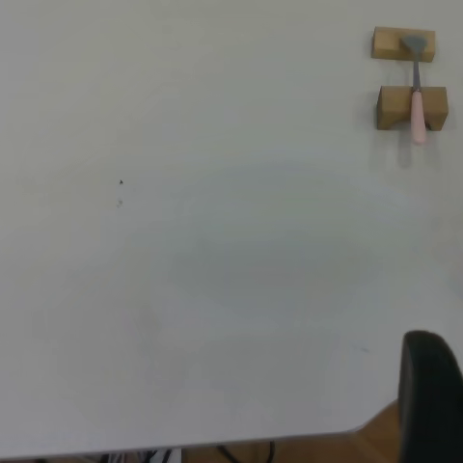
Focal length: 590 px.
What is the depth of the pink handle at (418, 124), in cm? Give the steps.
Physical size ≈ 4.6 cm
Edges: (418, 91), (418, 144)
Size in pixels = 144 - 91 = 53 px
Distance = focal length * physical size / size in pixels = 590 * 4.6 / 53 = 51.2 cm
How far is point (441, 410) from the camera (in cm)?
9.3
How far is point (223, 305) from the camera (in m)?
0.478
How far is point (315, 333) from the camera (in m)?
0.467
